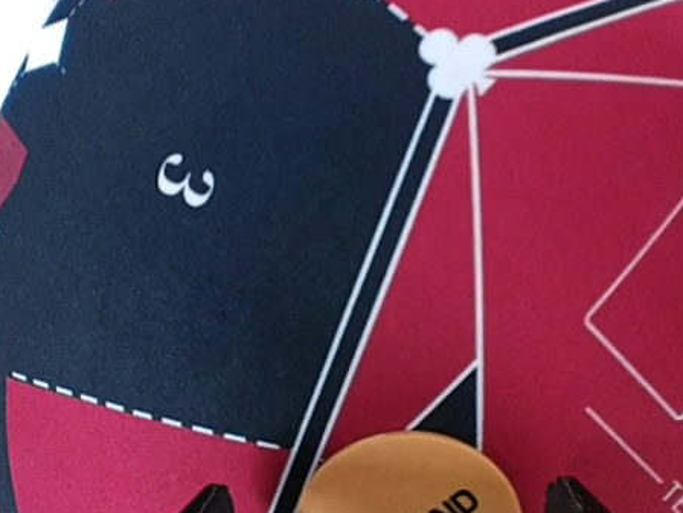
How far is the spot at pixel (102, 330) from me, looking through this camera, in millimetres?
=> 114
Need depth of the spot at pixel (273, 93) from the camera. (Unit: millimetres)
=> 109
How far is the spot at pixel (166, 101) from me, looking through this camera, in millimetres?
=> 113
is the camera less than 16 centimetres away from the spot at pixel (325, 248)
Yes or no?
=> Yes.
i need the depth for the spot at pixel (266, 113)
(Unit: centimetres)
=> 10.9
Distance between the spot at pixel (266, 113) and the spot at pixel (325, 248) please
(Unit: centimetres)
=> 3.2
